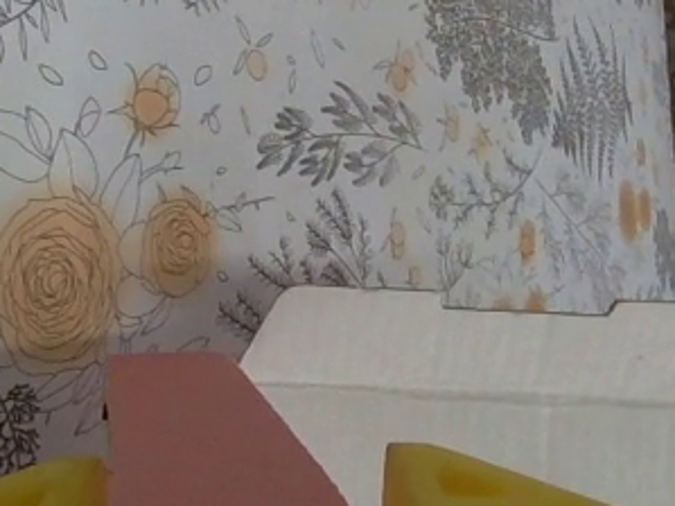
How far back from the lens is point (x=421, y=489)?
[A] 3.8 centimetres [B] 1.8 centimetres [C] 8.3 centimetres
[C] 8.3 centimetres
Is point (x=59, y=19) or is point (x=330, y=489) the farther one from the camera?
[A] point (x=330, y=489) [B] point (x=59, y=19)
[B] point (x=59, y=19)
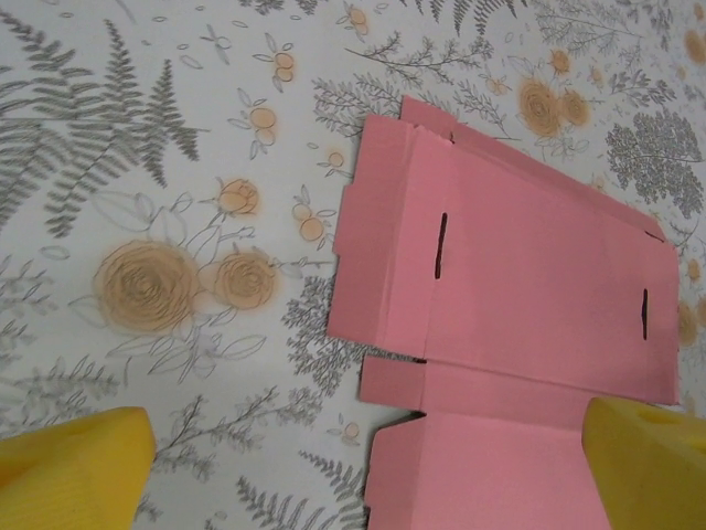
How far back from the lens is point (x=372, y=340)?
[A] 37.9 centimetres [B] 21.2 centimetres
[B] 21.2 centimetres
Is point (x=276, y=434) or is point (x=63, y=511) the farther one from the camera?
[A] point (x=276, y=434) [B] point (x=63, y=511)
[A] point (x=276, y=434)
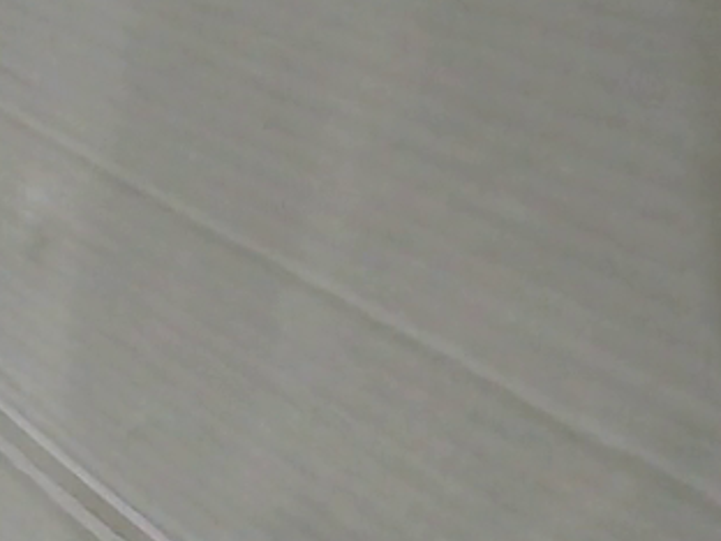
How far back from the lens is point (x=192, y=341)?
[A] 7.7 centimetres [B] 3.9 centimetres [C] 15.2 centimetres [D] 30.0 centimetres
[C] 15.2 centimetres
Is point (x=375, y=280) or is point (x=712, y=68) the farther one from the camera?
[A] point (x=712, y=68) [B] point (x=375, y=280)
[B] point (x=375, y=280)
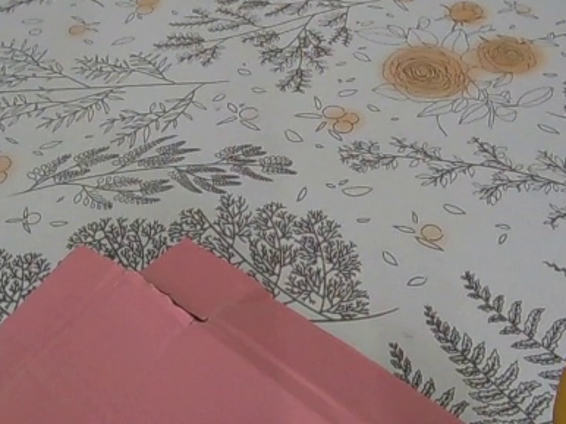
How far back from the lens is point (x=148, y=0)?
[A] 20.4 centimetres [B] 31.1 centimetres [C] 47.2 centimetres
[B] 31.1 centimetres
